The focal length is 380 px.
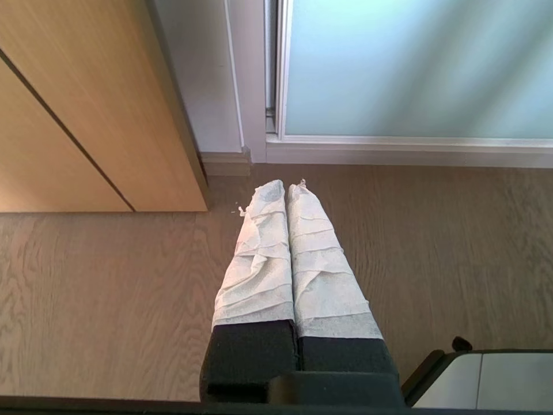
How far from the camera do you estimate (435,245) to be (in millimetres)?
773

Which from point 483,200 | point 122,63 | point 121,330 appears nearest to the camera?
point 122,63

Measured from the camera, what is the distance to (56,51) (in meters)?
0.37

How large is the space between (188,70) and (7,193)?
1.419 ft

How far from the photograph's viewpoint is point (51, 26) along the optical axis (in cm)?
34.0

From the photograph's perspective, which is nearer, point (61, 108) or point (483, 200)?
point (61, 108)

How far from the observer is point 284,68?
1.983 feet

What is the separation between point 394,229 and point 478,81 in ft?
0.99

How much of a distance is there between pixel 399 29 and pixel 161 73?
1.119ft

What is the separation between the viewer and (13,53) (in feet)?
1.20

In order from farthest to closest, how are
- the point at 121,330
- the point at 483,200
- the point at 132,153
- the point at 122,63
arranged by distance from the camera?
the point at 483,200 → the point at 121,330 → the point at 132,153 → the point at 122,63

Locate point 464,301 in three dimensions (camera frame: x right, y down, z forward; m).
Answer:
(0.347, 0.176, 0.731)

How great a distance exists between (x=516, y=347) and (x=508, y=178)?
1.137ft

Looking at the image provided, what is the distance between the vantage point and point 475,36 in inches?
21.96

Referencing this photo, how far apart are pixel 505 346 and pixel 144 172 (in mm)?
699

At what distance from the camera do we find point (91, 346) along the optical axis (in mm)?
657

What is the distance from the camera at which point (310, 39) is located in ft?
1.83

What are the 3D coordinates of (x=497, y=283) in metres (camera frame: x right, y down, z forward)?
(0.416, 0.144, 0.748)

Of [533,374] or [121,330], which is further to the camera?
[121,330]

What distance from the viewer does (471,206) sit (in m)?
0.81

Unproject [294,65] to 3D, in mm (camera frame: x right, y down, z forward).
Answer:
(27, -225, 605)

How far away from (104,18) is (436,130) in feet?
2.08

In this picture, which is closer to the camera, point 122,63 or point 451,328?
point 122,63
